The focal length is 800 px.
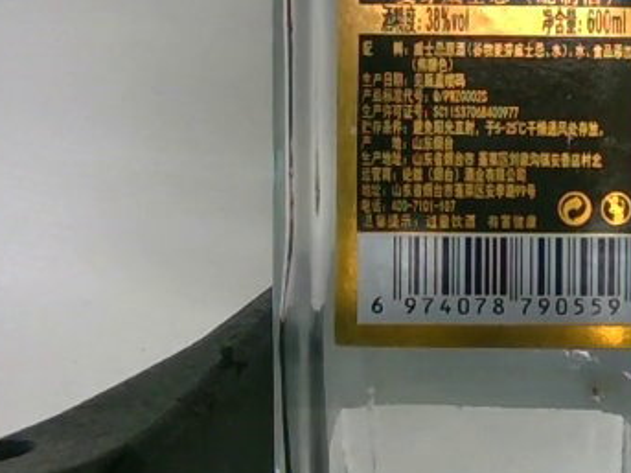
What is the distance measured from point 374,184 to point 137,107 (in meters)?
0.141

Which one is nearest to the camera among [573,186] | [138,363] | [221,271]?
[573,186]

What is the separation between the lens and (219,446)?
9.6 centimetres

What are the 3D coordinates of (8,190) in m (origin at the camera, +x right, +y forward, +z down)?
(-0.089, 0.265, -0.014)

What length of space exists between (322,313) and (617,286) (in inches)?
1.68

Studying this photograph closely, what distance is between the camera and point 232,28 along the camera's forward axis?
0.719 feet

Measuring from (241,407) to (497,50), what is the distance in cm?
5.7

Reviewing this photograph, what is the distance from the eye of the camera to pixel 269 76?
220 mm

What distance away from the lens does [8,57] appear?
0.817ft

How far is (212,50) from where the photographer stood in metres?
0.223

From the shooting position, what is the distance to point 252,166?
23.0 cm

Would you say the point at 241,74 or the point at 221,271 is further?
the point at 221,271

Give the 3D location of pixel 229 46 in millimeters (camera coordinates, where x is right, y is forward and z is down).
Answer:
(-22, 221, -51)

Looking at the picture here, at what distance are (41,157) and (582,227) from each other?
190mm

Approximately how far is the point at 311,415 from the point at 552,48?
2.62 inches

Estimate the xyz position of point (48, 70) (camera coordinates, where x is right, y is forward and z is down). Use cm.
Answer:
(-7.3, 24.5, -4.7)

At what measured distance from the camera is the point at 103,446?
8.1 cm

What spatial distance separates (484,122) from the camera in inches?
4.23

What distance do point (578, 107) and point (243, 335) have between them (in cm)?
5.6

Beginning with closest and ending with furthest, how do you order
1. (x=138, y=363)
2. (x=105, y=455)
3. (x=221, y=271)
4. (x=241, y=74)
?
(x=105, y=455)
(x=241, y=74)
(x=221, y=271)
(x=138, y=363)

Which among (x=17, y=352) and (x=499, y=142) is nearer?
(x=499, y=142)

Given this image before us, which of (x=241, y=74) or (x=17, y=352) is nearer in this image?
(x=241, y=74)

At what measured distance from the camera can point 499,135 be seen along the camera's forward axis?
0.352 ft
